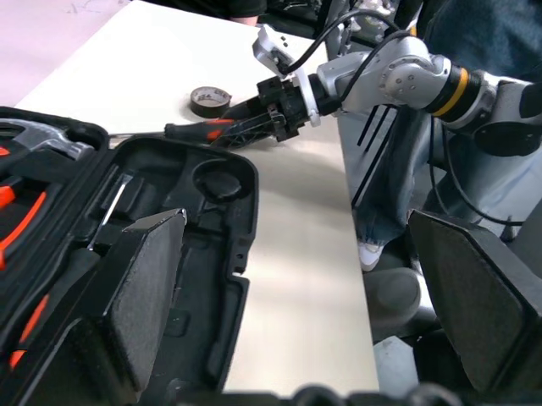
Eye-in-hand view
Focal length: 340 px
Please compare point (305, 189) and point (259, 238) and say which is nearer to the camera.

point (259, 238)

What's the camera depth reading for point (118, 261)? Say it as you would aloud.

seven centimetres

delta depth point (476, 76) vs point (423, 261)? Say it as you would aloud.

twenty-four centimetres

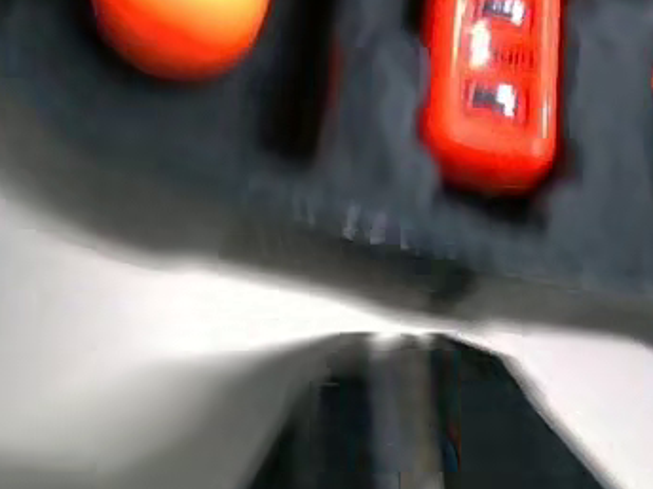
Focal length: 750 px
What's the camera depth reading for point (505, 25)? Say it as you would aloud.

ten centimetres

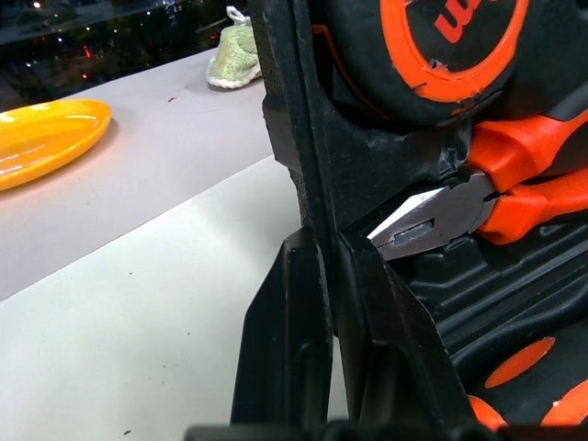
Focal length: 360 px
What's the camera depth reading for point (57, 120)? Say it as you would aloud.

forty centimetres

